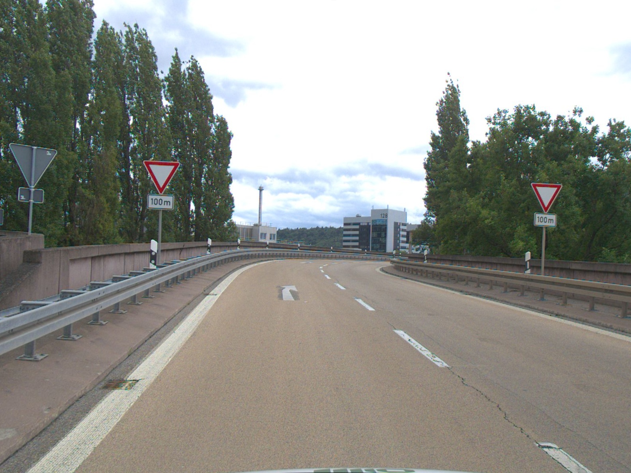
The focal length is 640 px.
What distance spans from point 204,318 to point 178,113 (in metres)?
49.8

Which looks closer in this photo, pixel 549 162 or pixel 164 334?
pixel 164 334

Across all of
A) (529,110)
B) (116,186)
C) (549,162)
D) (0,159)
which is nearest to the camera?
(549,162)

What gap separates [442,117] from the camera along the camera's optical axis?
5657 centimetres

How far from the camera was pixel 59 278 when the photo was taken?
10477 mm

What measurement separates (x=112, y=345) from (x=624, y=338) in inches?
303

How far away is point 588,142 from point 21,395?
2690 centimetres

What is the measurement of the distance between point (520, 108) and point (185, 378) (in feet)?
83.4

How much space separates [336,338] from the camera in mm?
9617

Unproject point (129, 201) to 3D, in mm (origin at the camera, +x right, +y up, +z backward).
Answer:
(-14849, 2653, -51119)

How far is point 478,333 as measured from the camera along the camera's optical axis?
10.4 metres

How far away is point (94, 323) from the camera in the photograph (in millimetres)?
9743

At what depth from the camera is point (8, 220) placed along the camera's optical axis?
3276 cm

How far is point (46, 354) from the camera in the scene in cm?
735

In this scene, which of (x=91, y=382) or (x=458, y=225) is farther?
(x=458, y=225)

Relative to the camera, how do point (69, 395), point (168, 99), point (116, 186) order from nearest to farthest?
point (69, 395), point (116, 186), point (168, 99)

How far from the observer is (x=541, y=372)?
286 inches

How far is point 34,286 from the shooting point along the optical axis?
359 inches

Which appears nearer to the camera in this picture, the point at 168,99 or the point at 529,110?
the point at 529,110

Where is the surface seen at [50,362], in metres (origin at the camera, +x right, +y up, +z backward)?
(-2.89, -1.31, -7.03)

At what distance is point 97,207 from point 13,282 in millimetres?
34122

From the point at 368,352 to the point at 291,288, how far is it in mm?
10576

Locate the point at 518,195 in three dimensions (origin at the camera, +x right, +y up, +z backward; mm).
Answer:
(8443, 1642, -26309)
